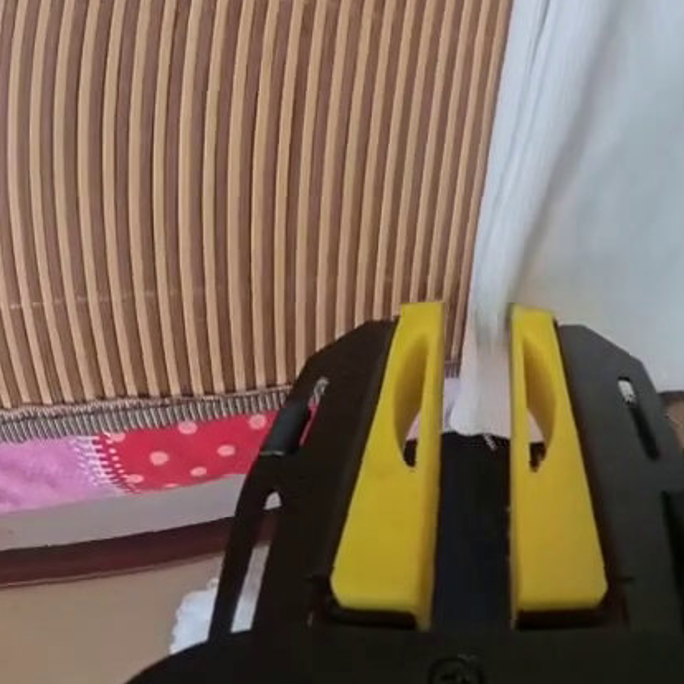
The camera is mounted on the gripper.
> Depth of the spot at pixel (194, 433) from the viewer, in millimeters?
About 221 millimeters.
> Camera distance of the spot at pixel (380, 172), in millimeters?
About 187 millimeters.
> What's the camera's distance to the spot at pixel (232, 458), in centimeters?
About 23.8 centimeters.
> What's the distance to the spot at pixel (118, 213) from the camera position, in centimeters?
About 16.8 centimeters.
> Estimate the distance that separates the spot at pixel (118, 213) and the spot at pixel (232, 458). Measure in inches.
About 5.1 inches.
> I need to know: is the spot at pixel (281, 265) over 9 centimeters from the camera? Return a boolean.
True
